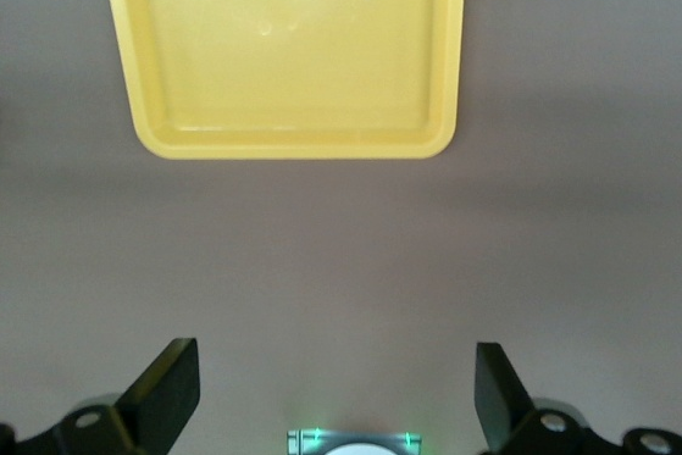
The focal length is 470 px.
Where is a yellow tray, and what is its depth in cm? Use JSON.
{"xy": [284, 146], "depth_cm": 50.3}
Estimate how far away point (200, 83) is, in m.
0.499
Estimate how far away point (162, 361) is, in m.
0.131
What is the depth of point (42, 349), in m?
0.626
